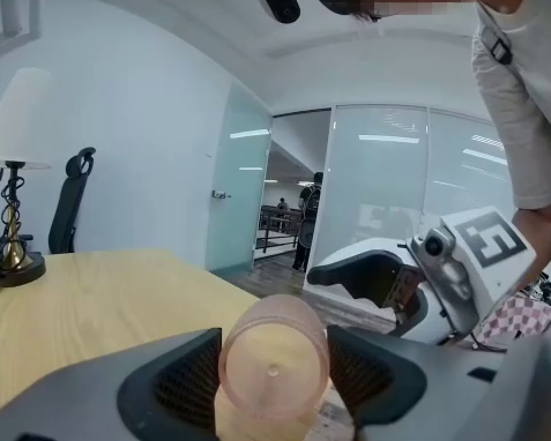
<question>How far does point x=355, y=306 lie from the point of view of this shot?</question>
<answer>approx. 1.76 m</answer>
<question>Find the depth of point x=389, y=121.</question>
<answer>approx. 1.64 m</answer>
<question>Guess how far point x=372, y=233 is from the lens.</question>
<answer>approx. 1.73 m</answer>
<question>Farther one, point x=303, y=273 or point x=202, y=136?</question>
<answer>point x=303, y=273</answer>
